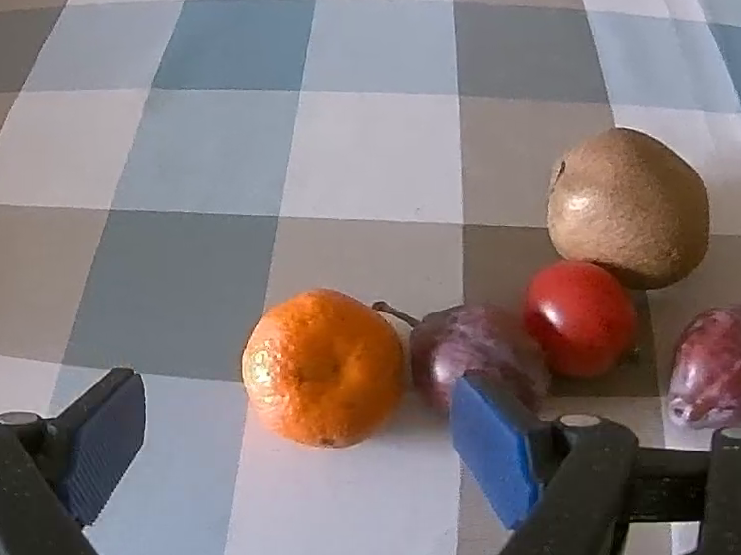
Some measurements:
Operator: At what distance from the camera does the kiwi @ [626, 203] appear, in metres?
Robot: 0.196
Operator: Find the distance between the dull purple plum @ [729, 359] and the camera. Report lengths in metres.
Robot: 0.176
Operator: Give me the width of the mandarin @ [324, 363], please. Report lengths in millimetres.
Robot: 43
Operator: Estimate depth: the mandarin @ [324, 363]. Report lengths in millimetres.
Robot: 185
